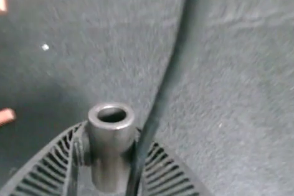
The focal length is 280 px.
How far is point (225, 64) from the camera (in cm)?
20.3
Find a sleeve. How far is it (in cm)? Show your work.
Pixel: (107, 170)
Edges: (90, 148), (134, 147)
Apparent span = sqrt((134 - 90)^2 + (148 - 147)^2) = 44 px
Actual span: about 1.8 cm
Distance from the camera = focal length * actual span / apparent span = 280 * 1.8 / 44 = 11.5 cm
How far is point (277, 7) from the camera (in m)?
0.211
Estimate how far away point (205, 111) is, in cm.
19.5
